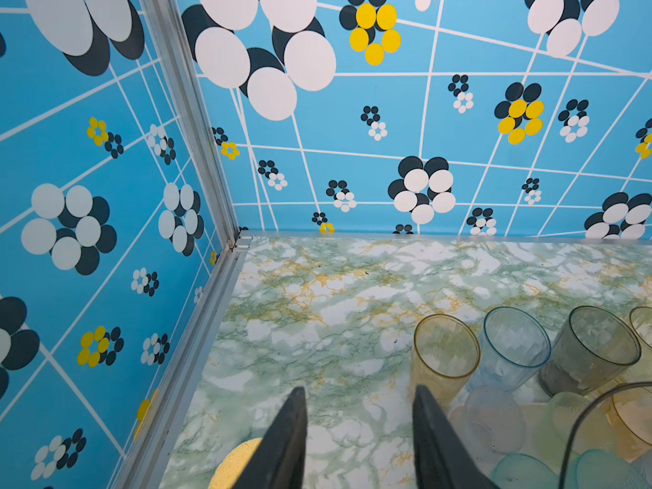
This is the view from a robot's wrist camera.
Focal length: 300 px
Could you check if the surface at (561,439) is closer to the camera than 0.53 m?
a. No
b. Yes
b. Yes

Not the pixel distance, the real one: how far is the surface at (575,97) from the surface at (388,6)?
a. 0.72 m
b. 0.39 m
b. 0.39 m

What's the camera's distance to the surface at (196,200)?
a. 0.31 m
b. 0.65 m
b. 0.65 m

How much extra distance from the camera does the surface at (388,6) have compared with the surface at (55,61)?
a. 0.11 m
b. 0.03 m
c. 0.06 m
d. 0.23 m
a. 0.11 m

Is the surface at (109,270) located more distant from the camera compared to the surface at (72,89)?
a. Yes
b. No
a. Yes

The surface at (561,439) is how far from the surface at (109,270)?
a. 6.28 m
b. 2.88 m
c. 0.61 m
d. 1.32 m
c. 0.61 m

